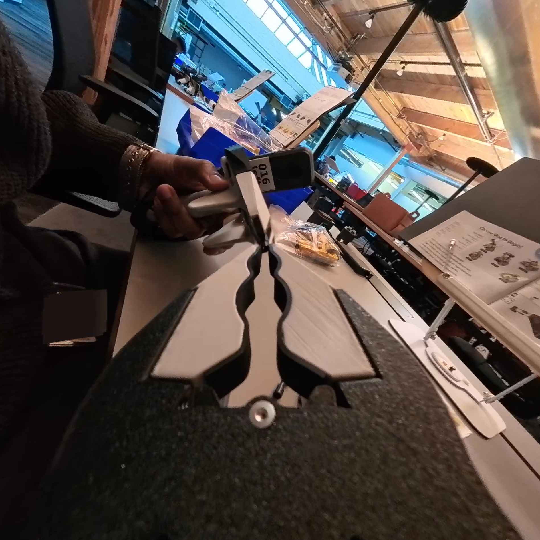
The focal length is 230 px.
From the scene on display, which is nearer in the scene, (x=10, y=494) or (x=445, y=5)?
(x=10, y=494)

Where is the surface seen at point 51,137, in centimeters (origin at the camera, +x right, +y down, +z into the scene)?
(-20.3, -12.3, 21.3)

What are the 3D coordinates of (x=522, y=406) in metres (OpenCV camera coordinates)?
(1.723, 0.934, 1.580)

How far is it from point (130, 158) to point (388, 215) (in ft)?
8.16

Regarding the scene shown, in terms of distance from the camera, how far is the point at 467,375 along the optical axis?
20.69 inches

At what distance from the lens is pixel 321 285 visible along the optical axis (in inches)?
3.91

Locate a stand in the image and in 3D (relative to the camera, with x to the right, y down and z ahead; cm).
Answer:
(479,307), at (33.2, 6.0, 36.6)

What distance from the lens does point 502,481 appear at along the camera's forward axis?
0.953ft

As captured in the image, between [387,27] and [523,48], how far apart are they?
317.6 cm

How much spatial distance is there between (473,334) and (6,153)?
243.0cm

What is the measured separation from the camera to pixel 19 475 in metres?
0.14

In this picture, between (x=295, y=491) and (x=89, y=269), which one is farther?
(x=89, y=269)

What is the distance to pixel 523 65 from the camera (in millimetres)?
2404

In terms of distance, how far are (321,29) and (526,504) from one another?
725.7 centimetres

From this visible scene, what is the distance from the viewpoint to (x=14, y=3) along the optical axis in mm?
3471

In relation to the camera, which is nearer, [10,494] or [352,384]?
[352,384]

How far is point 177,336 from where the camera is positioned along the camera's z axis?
0.07m

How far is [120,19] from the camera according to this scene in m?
1.45
